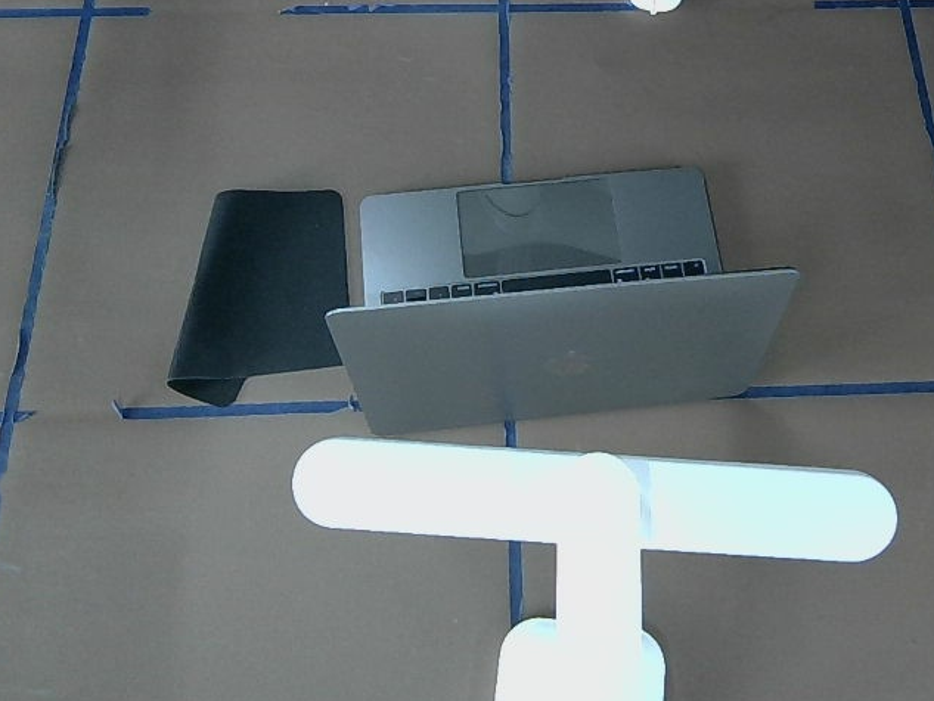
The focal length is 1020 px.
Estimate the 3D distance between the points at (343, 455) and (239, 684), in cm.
37.5
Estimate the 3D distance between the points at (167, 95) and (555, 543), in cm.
67.9
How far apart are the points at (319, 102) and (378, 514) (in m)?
0.575
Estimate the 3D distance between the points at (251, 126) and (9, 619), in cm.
44.6
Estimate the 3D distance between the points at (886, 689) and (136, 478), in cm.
59.5
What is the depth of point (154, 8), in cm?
97.4
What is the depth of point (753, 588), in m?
0.784
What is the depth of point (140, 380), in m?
0.826
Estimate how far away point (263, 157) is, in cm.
92.1
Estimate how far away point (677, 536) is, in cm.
46.3
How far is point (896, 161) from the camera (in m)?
0.948
